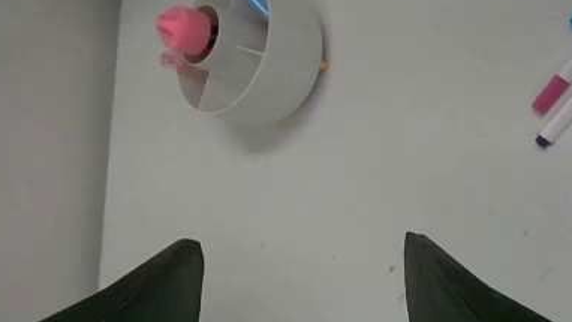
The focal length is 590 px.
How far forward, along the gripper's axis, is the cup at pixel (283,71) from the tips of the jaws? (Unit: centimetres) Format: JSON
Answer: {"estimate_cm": 35.9}
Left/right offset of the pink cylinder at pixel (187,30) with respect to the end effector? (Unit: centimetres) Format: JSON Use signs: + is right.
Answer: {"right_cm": -11.8}
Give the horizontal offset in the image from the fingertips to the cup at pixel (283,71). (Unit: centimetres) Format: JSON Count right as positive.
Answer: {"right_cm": -3.1}
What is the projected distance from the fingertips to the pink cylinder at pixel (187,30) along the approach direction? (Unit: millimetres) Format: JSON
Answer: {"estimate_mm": 371}
